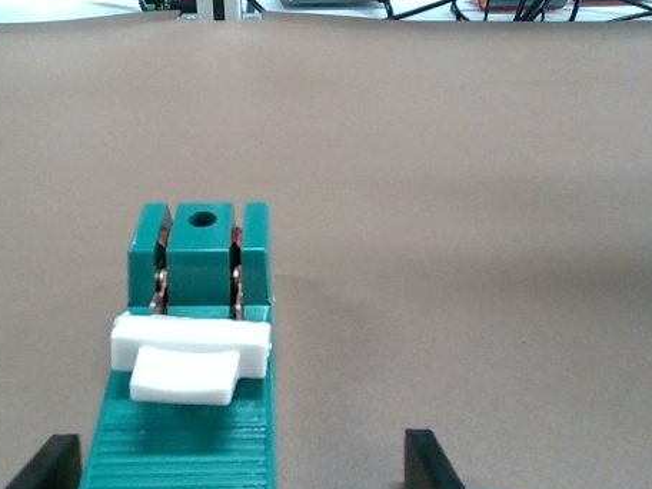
Hey, which is nearer the camera, the lever near 186,365 or pixel 531,270?
the lever near 186,365

Which is farther away in this picture, the switch near 188,472 or pixel 501,59?
pixel 501,59

How far does pixel 531,270 sit from the switch near 188,472 (inches)?
6.5 inches

What's the distance to pixel 112,269 from the camera position (inches)?
8.7 inches

